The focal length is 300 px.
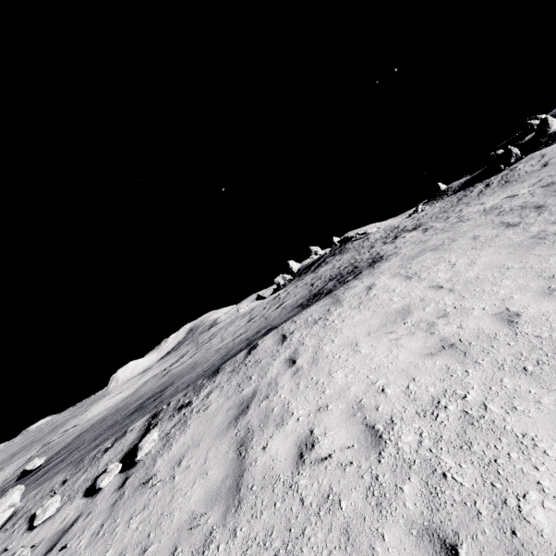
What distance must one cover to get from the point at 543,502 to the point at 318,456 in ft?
7.84

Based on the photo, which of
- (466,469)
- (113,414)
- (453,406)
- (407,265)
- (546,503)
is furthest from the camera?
(113,414)

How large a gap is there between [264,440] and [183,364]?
17030mm

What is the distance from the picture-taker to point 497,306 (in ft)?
18.5

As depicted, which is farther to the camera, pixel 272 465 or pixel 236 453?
pixel 236 453

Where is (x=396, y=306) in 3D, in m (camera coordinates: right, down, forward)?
(2.93, 0.70, 7.34)

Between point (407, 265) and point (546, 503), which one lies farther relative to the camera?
point (407, 265)

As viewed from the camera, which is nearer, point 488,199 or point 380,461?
point 380,461

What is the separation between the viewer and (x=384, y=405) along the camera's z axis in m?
4.41

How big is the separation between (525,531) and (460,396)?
169 centimetres

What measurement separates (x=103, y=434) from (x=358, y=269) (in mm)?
13149

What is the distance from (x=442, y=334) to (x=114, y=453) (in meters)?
7.88

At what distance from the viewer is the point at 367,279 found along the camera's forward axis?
1052cm

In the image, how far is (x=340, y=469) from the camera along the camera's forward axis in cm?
382

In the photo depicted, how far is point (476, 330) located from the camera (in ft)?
17.3

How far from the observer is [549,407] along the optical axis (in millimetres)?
3381

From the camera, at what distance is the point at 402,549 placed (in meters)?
2.79

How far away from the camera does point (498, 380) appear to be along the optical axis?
13.3 feet

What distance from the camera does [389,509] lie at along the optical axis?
3.14 m

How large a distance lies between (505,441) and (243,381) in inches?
200

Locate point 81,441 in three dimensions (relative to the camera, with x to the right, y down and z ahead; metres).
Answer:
(-8.00, 6.65, 12.01)

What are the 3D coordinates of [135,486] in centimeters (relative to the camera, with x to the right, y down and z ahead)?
(-271, 396, 561)

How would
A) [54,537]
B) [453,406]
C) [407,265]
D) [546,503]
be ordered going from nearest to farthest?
[546,503] < [453,406] < [54,537] < [407,265]
